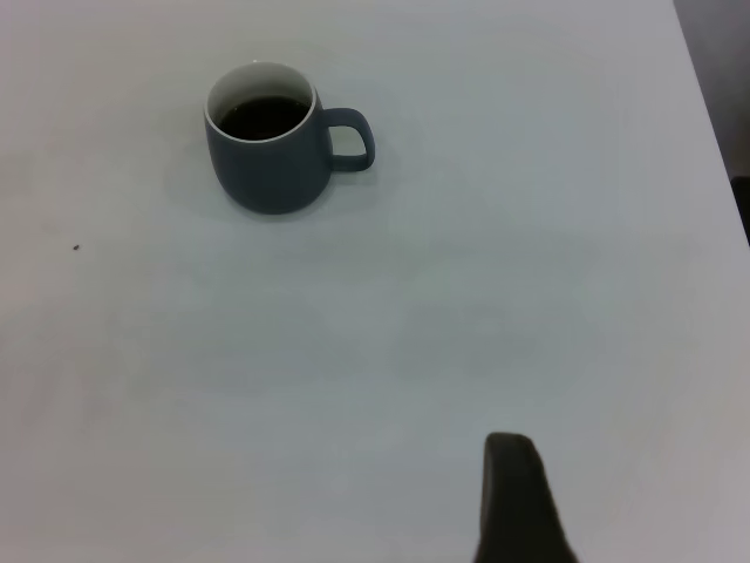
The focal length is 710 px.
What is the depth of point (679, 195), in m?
0.58
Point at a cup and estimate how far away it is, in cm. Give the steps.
Pixel: (277, 175)
Endpoints: (241, 67), (319, 194)
Span in pixels = sqrt((319 - 241)^2 + (194 - 67)^2) = 149 px
Actual span: about 11.5 cm
Depth = focal length * actual span / span in pixels = 710 * 11.5 / 149 = 54.8 cm
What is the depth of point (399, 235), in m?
0.56
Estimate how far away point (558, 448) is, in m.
0.48
